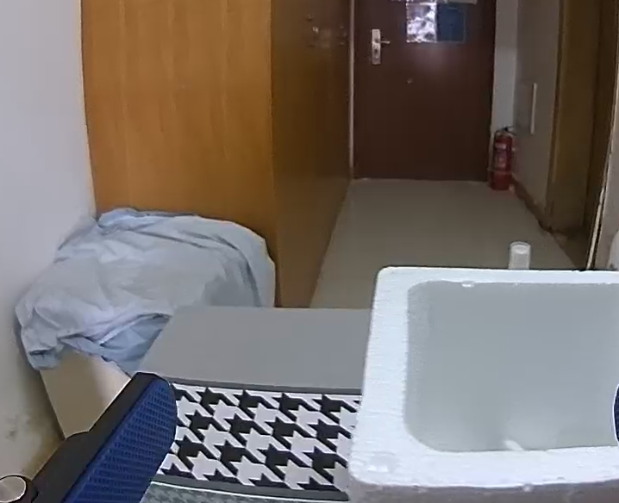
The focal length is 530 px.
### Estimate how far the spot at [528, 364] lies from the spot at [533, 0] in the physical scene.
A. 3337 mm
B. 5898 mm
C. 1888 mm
A.

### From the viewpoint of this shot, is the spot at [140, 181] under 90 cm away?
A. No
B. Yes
A.

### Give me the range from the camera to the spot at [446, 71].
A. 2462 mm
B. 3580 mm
B.

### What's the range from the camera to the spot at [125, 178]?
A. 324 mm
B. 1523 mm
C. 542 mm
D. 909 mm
B.

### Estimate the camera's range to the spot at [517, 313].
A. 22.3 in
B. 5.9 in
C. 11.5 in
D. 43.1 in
C.

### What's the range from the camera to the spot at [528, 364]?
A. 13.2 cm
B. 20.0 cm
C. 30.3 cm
C.

